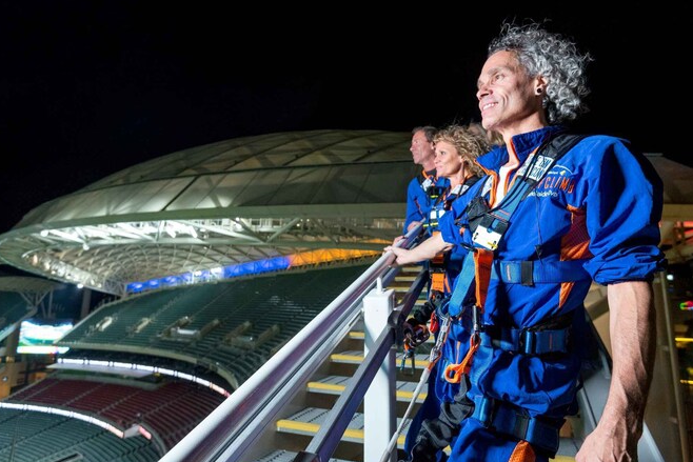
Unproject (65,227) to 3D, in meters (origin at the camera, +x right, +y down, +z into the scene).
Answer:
(-10.02, -0.12, 14.23)

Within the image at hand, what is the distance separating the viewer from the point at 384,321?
2004 millimetres

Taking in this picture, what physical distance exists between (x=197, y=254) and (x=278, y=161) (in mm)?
13373

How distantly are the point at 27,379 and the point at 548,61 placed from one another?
1913 inches

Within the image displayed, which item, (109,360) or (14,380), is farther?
(14,380)

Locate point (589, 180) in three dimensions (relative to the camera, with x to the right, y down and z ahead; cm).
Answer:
(72, -15, 116)

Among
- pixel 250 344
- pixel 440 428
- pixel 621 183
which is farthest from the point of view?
pixel 250 344

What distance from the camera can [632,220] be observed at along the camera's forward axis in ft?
3.43

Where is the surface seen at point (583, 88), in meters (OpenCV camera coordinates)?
(0.93, -0.55, 1.52)

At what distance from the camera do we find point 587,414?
224cm

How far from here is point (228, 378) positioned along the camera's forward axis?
16095 mm

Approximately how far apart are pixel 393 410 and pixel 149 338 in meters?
25.4

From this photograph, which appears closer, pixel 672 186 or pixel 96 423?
pixel 672 186

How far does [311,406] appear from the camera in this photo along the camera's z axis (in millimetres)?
3291

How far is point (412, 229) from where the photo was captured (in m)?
3.59

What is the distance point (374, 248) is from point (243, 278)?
40.1 ft

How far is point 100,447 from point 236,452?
23.6 meters

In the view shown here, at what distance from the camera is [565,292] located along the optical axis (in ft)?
4.19

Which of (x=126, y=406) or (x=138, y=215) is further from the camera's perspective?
(x=126, y=406)

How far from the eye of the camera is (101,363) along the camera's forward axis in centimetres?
2695

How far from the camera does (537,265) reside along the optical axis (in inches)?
50.2

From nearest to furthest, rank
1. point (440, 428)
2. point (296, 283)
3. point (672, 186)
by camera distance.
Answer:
point (440, 428), point (672, 186), point (296, 283)

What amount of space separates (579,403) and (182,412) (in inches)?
842
